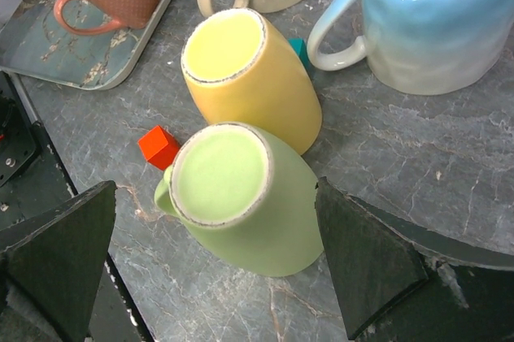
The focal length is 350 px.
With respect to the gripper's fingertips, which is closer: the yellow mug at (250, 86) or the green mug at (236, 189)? green mug
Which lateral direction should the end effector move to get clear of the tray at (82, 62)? right
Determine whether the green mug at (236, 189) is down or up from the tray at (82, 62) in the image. down
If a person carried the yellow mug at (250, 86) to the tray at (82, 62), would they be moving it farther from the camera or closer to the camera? farther
